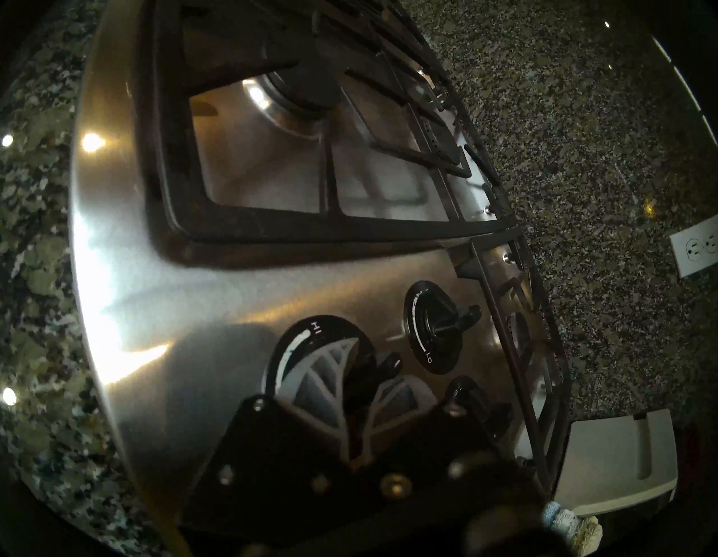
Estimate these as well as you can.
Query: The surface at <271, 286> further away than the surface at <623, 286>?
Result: No
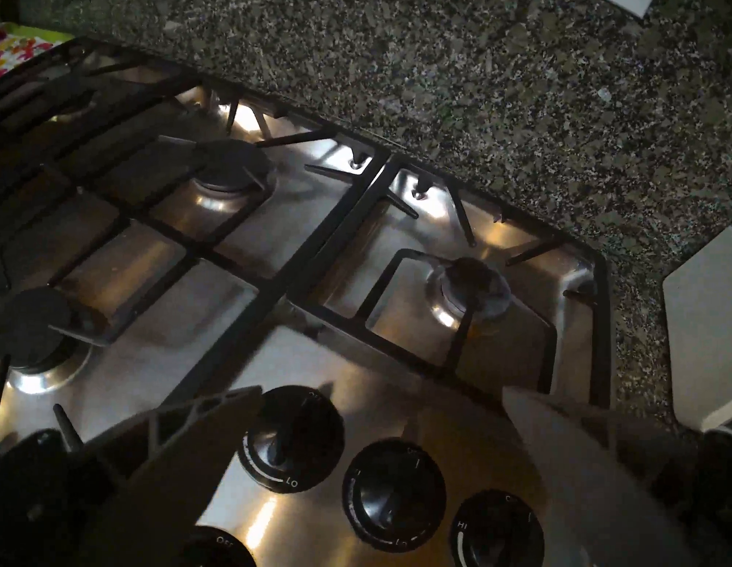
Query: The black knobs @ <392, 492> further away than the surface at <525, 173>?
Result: No
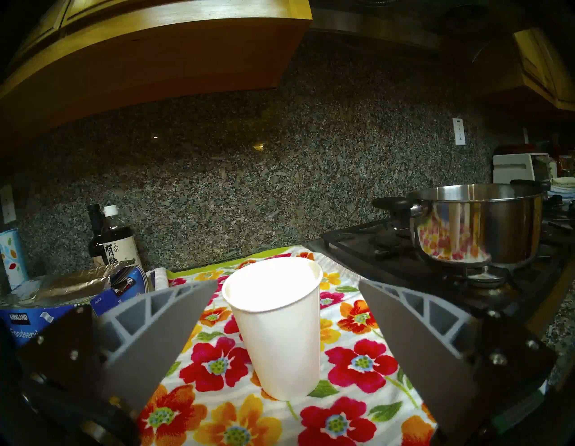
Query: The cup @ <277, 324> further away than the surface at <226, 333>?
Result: No
